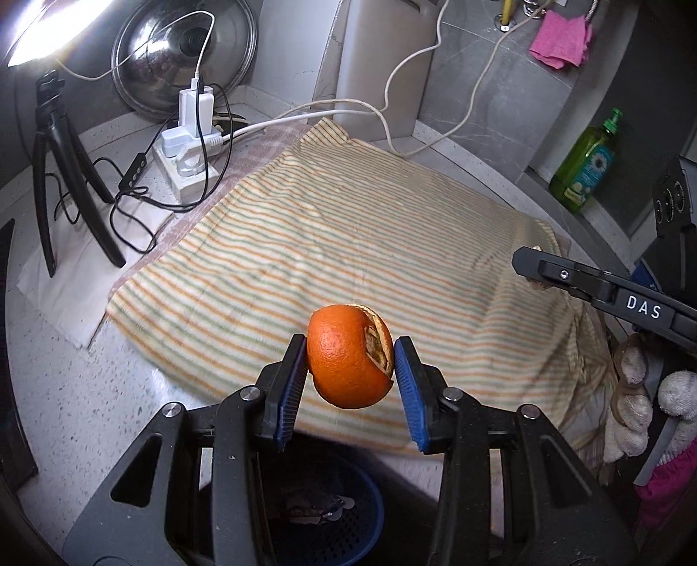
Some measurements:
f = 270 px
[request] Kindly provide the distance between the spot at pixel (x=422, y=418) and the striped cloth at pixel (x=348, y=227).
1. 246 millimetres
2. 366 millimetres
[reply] 1
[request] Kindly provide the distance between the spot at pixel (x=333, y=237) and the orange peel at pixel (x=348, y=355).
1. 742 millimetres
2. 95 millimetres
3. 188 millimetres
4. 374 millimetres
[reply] 3
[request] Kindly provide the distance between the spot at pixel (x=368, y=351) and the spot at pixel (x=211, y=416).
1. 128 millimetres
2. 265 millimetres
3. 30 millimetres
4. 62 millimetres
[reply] 4
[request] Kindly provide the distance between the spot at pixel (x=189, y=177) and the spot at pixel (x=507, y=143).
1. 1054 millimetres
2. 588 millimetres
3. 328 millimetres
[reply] 2
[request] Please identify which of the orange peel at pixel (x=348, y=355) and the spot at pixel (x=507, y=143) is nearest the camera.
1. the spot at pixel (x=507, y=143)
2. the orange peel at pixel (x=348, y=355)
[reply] 2
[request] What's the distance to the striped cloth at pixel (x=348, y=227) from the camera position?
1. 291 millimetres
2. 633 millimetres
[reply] 1
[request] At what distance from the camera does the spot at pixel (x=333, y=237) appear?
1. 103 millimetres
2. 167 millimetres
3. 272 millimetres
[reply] 3
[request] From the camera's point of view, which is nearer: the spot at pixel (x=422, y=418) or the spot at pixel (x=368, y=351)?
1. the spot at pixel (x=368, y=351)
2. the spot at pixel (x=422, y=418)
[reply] 2
